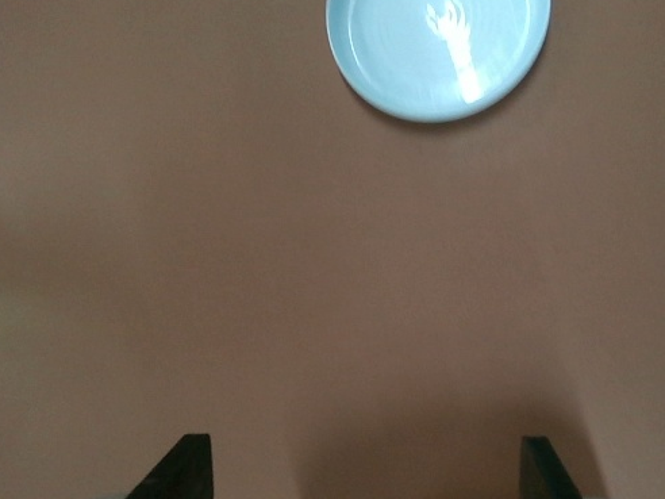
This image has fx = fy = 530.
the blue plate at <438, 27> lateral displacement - 4.4 centimetres to the right
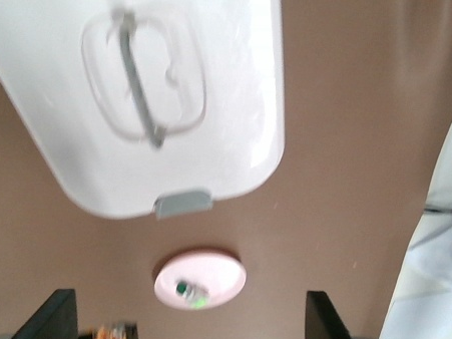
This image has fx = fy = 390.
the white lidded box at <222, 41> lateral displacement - 1.6 centimetres to the right
